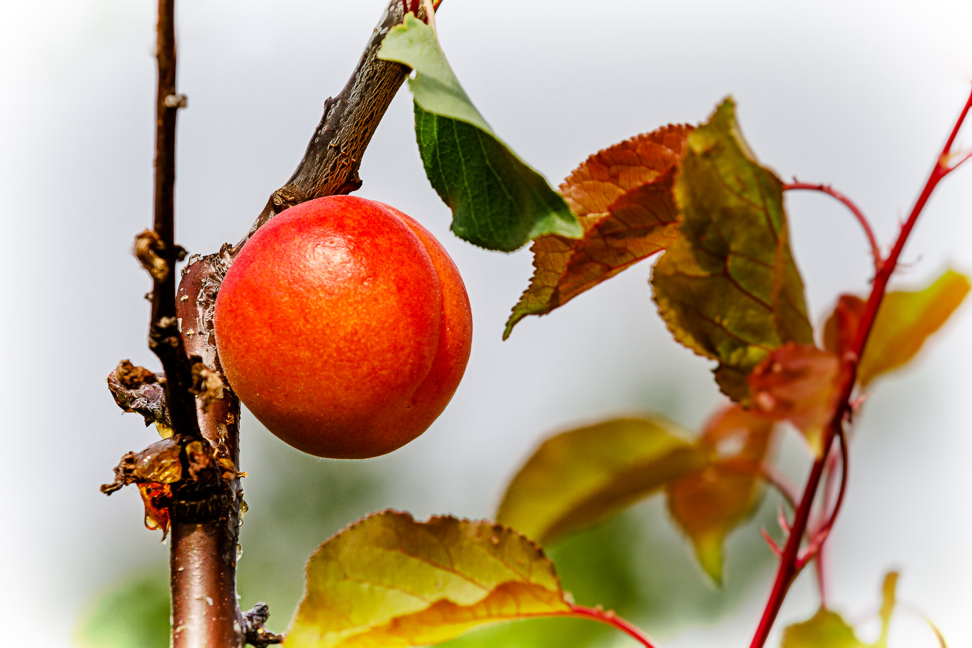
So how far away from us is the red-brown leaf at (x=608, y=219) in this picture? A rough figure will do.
19 centimeters

